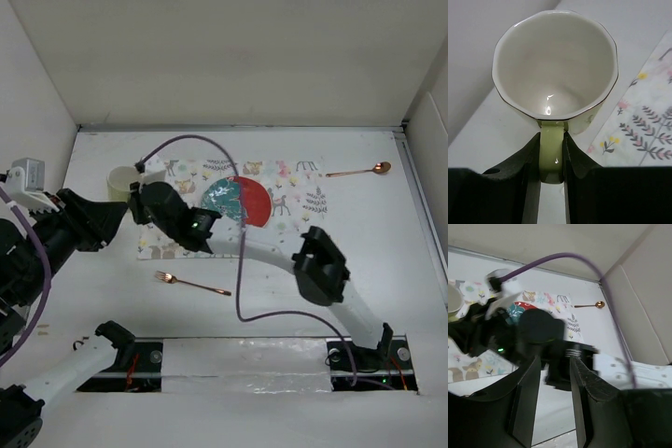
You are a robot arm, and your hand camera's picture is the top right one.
How far back from the lens is the spot at <547, 42>?
A) 14.8 centimetres B) 37.8 centimetres C) 23.7 centimetres
=> A) 14.8 centimetres
From where this photo was taken, how far away is the spot at <616, 126>?
A) 30.7 centimetres B) 17.1 centimetres
=> A) 30.7 centimetres
How far into the scene is the pale green mug located at <554, 65>, counting from the camera?
A) 16.4 centimetres B) 35.4 centimetres C) 76.2 centimetres D) 164.0 centimetres
=> A) 16.4 centimetres
Is the placemat located at <661, 126> farther from the camera than the spot at <543, 209>, or is it the other way around?
A) the placemat located at <661, 126> B) the spot at <543, 209>
=> A) the placemat located at <661, 126>
Which is more close to camera, the spot at <485, 153> or the spot at <645, 142>?
A) the spot at <485, 153> B) the spot at <645, 142>
=> B) the spot at <645, 142>
Estimate the distance from the camera to the spot at <568, 81>.
A) 11.1 centimetres B) 17.6 centimetres C) 7.0 centimetres D) 4.4 centimetres
=> B) 17.6 centimetres
Taking depth into account, what's the distance between the pale green mug located at <554, 65> and the placemat located at <661, 126>?
A) 72.0 centimetres B) 21.1 centimetres C) 39.0 centimetres D) 11.4 centimetres
=> B) 21.1 centimetres
Where along the depth axis is the spot at <620, 19>, counting from the camera?
A) 5.2 centimetres B) 10.1 centimetres C) 19.7 centimetres D) 38.6 centimetres
=> D) 38.6 centimetres
